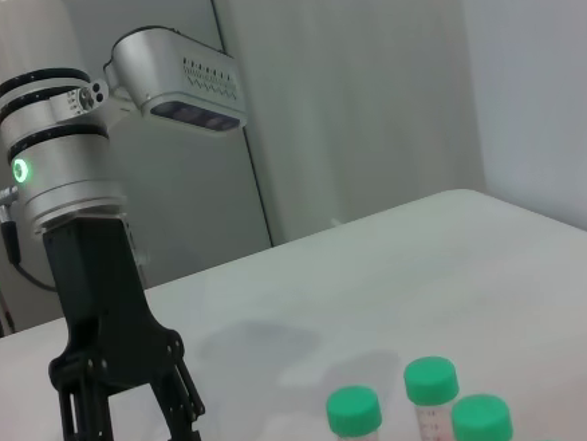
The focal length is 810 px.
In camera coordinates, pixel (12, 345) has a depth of 0.72 m.
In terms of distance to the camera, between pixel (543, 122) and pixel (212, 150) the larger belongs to pixel (212, 150).
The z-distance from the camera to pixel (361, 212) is 1.54 m.
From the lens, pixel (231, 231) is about 1.97 m away.
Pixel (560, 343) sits 0.56 m from the camera.
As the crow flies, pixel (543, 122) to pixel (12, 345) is 0.51 m.
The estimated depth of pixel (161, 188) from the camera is 1.90 m.
